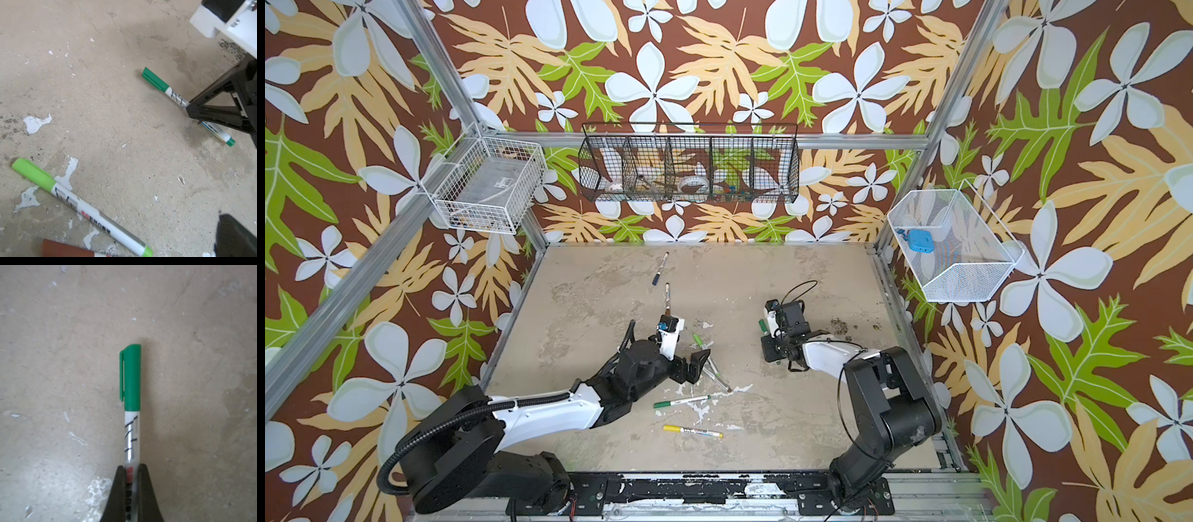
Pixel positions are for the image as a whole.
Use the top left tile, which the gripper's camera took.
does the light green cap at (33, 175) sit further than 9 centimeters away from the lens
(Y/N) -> Y
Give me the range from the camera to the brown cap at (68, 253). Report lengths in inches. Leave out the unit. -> 7.4
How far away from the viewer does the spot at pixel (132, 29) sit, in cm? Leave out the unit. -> 38.5
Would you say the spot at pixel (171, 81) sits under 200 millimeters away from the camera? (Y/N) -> N
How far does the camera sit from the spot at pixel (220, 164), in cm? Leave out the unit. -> 29.2
